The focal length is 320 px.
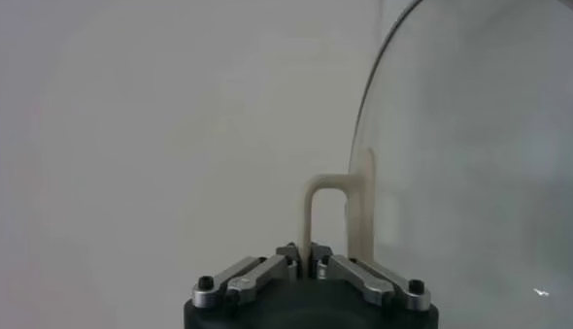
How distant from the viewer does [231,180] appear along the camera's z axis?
21.40 inches

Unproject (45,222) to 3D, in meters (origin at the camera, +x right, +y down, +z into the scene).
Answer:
(-0.425, 0.103, 0.560)

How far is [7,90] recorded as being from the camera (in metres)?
0.56

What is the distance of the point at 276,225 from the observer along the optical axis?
54.2cm

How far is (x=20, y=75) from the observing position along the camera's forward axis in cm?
55.4

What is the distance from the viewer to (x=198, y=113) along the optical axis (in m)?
0.54

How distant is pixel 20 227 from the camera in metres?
0.56

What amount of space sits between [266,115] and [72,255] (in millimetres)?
421

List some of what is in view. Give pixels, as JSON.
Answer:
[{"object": "clear lid", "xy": [483, 155]}]

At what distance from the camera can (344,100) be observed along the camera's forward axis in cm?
53.2

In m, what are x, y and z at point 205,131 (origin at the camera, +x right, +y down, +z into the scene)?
(-0.137, -0.056, 0.544)

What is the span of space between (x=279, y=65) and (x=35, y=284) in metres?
0.58

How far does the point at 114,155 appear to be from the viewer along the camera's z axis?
1.811 ft

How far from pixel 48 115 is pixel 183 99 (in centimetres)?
24.0

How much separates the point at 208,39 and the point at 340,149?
289mm
